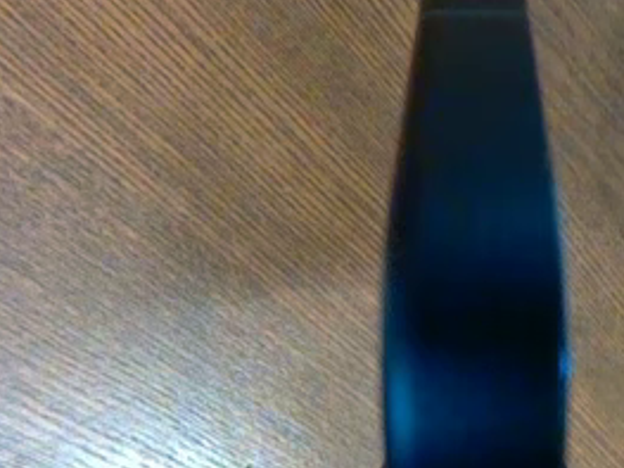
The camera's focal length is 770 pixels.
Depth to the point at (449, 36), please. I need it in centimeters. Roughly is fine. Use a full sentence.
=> The point at (449, 36) has a depth from the camera of 7 centimeters.
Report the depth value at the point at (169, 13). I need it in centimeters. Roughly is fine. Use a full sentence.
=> The range from the camera to the point at (169, 13) is 21 centimeters.
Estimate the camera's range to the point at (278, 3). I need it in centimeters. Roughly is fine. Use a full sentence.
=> Relative to the camera, the point at (278, 3) sits at a depth of 22 centimeters.
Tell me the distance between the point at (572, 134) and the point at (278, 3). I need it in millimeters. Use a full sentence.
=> The point at (278, 3) lies at a distance from the point at (572, 134) of about 115 millimeters.
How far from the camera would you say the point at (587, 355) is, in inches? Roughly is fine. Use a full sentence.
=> Measured from the camera, the point at (587, 355) is 12 inches away.
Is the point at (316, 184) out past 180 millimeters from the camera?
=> yep
